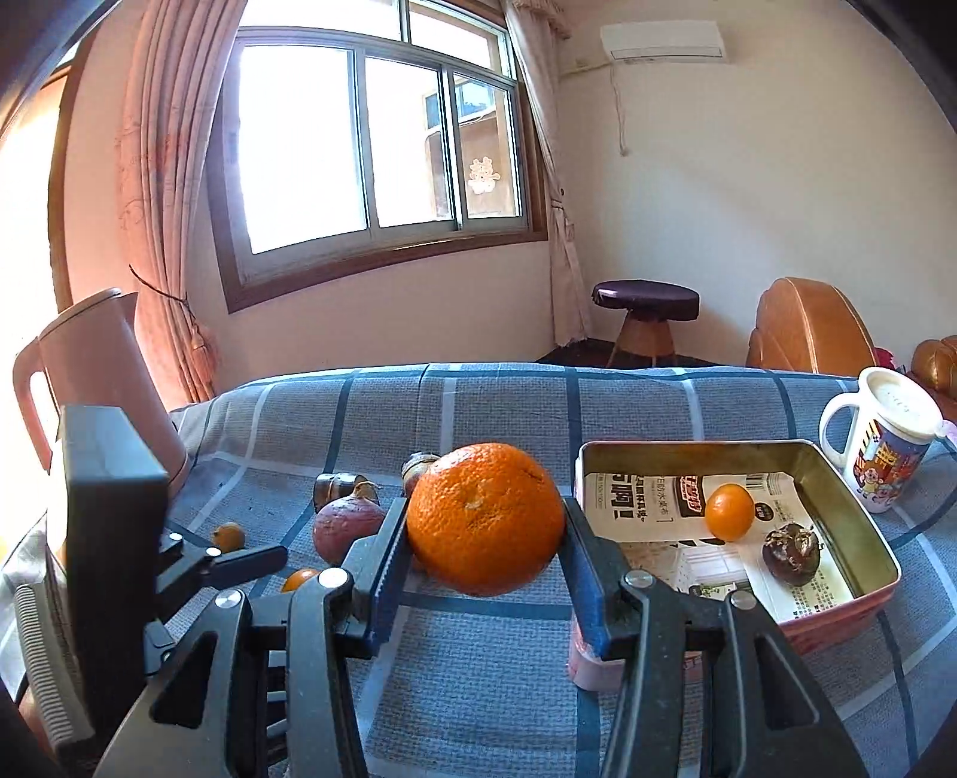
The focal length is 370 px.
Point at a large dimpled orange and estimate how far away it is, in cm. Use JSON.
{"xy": [484, 517], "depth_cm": 9.2}
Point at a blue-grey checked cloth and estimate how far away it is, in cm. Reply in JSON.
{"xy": [478, 669], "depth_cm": 15.0}
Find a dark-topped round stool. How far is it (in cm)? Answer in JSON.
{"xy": [646, 303], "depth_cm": 165.2}
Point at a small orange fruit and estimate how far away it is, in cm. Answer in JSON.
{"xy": [729, 512], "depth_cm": 18.7}
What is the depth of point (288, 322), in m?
1.048
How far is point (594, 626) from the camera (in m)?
0.068
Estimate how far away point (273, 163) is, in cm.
88.4
